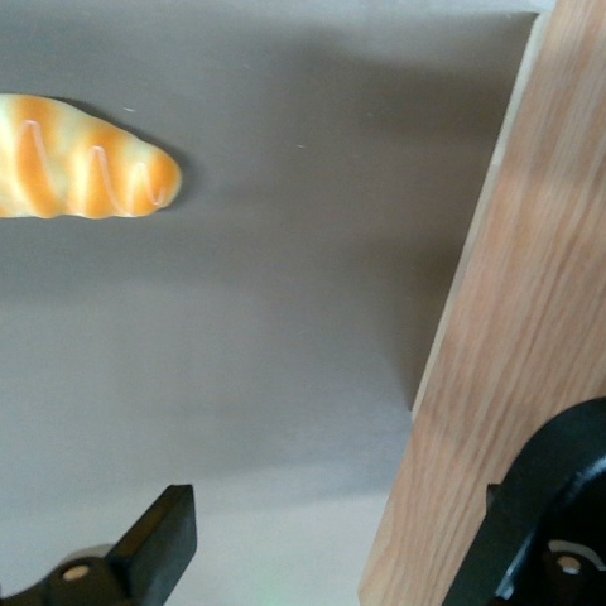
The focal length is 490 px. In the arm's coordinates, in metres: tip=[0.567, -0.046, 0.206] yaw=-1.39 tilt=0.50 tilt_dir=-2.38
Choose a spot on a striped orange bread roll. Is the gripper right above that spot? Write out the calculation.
Striped orange bread roll: pixel (67, 157)
Going straight down, the gripper lands at: (264, 228)
Gap right in the image: about -0.094 m
Gap up in the image: about 0.065 m
Image right, in the arm's axes = (cos(yaw), sin(yaw)) = (cos(-1.39), sin(-1.39)) = (0.180, -0.984)
Image up, in the arm's axes = (-sin(yaw), cos(yaw)) = (0.984, 0.180)
Move = gap right * image right + gap up * image up = -0.094 * (0.180, -0.984) + 0.065 * (0.984, 0.180) = (0.047, 0.104) m
Goal = tip + move = (0.567, -0.046) + (0.047, 0.104) = (0.614, 0.058) m
Distance to move = sqrt(0.047^2 + 0.104^2) = 0.114 m
Lined up (within 0.02 m)? 0.114 >= 0.02, so no
